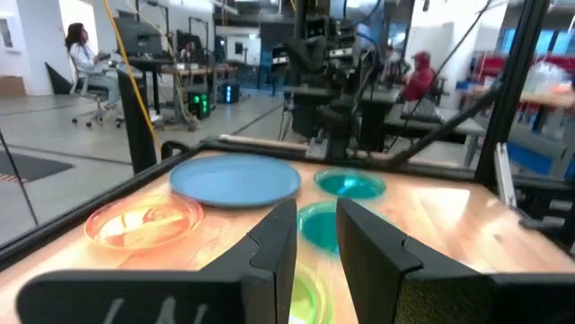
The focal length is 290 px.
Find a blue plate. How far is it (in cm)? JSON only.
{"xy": [235, 180], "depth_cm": 60.3}
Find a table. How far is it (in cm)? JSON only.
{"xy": [440, 211], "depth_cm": 56.1}
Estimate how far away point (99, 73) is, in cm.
396.3
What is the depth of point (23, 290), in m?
0.035
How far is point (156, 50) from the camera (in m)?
4.188
